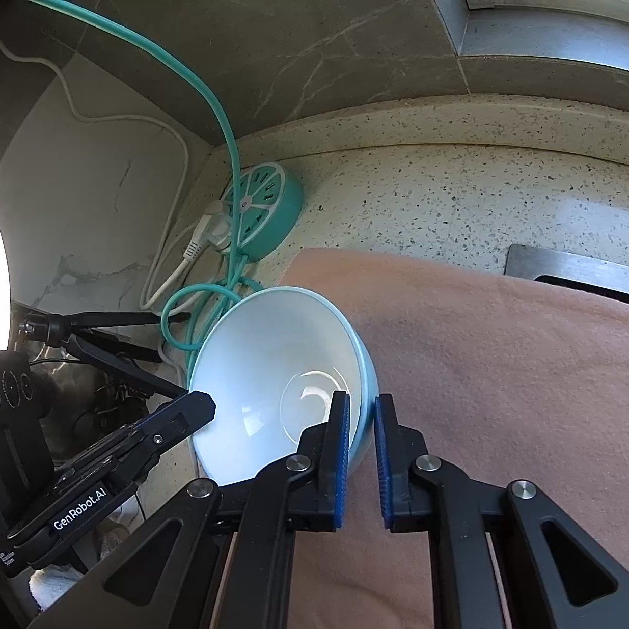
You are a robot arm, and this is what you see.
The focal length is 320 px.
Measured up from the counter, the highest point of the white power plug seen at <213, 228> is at 6.5 centimeters.
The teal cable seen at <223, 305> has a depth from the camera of 29.2 centimeters.
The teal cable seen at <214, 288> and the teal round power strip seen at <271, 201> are 10.5 centimeters apart.
